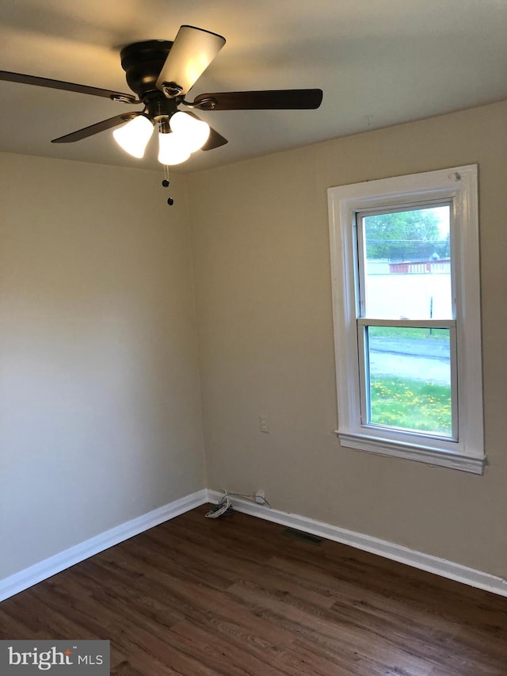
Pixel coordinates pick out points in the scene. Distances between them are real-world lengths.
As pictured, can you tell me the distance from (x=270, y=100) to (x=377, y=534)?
2.49m

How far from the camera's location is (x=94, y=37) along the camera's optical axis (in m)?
1.64

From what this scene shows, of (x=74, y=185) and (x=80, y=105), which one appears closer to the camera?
(x=80, y=105)

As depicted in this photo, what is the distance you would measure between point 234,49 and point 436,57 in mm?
715

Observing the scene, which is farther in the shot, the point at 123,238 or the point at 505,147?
the point at 123,238

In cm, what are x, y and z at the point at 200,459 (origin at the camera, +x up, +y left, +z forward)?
(-89, 39, 404)

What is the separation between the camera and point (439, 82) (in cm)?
218

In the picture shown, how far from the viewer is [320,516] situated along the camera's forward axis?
3.45m

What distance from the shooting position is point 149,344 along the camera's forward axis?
3674 millimetres

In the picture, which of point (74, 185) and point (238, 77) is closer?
point (238, 77)

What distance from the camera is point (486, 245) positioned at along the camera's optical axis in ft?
8.51

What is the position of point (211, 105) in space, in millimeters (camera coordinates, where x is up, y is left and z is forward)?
(738, 135, 1746)

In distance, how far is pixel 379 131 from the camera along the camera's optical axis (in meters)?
2.88

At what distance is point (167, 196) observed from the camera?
375 centimetres

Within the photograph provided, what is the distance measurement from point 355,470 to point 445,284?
1193 mm

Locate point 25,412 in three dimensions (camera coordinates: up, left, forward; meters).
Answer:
(-0.41, 1.27, 3.06)

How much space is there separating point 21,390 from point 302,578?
1855 millimetres

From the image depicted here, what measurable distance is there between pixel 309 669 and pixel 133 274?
242 centimetres

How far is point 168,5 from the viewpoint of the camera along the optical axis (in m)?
1.49

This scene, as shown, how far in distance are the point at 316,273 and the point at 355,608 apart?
1.80 m

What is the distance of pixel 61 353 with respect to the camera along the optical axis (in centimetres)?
321

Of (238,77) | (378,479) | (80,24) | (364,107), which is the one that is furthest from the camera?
(378,479)

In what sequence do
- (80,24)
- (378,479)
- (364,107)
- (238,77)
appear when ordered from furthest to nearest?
(378,479)
(364,107)
(238,77)
(80,24)
